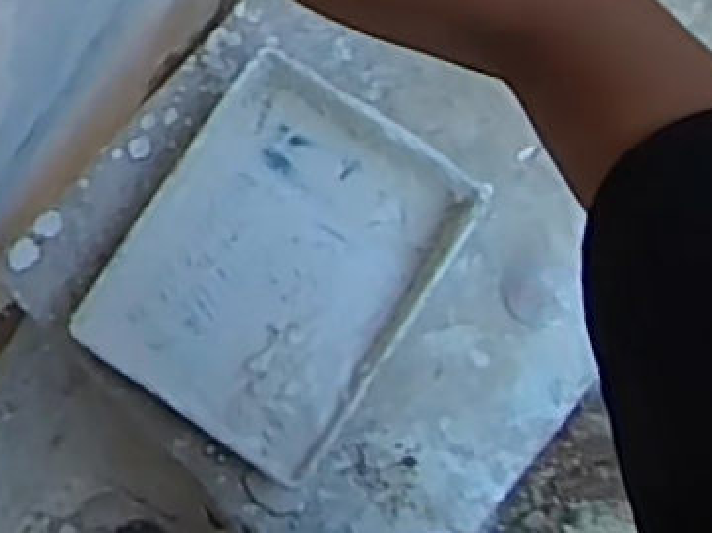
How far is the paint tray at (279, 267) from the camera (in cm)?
115.2
